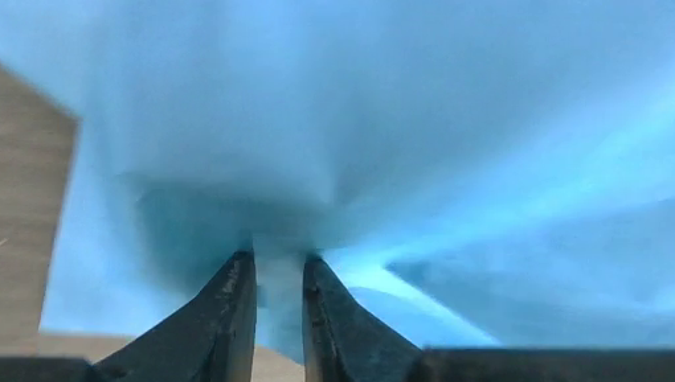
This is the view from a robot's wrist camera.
farther from lens, the surface at (416, 85) or the surface at (103, 7)	surface at (416, 85)
closest to lens, the surface at (598, 77) or the surface at (150, 171)	surface at (150, 171)
the surface at (647, 13) z-depth (millimetres)	149
